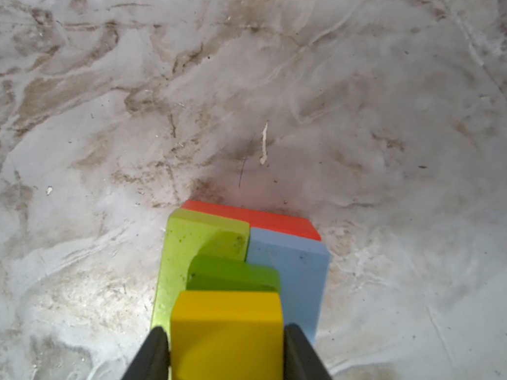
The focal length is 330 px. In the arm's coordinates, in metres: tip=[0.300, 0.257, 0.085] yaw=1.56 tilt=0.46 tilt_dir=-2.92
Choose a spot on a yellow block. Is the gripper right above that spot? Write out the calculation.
Yellow block: at (228, 361)
Going straight down, the gripper lands at: (222, 343)
Error right in the picture ≈ 0.003 m
Error up in the picture ≈ 0.001 m
Picture right, in the arm's axes = (cos(yaw), sin(yaw)) = (cos(1.56), sin(1.56)) = (0.011, 1.000)
Picture up, in the arm's axes = (-sin(yaw), cos(yaw)) = (-1.000, 0.011)
Move = error right · picture right + error up · picture up = 0.003 · (0.011, 1.000) + 0.001 · (-1.000, 0.011) = (-0.001, 0.003) m
Target = tip + move = (0.300, 0.257) + (-0.001, 0.003) = (0.299, 0.260) m
Distance to move = √((-0.001)² + 0.003²) = 0.003 m
Lined up (within 0.02 m)? 0.003 < 0.02, so yes
